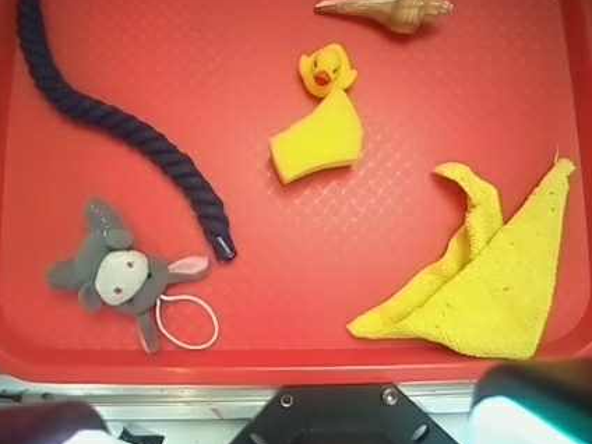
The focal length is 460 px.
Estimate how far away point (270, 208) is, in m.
0.287
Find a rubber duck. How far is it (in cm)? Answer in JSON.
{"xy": [327, 70], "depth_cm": 28.3}
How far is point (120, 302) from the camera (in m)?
0.257
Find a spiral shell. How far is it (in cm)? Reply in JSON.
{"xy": [388, 6], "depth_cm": 28.3}
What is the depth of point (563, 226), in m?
0.290
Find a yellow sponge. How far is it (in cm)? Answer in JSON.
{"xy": [317, 137], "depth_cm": 26.9}
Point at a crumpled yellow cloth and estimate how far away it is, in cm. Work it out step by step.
Position in the image: (486, 275)
Opposite edges: (445, 345), (474, 174)
Size in the image = √((474 − 445)² + (345 − 174)²) = 173 px
True size ≈ 10.5 cm
Depth = focal length × true size / size in the image = 460 × 10.5 / 173 = 27.9 cm
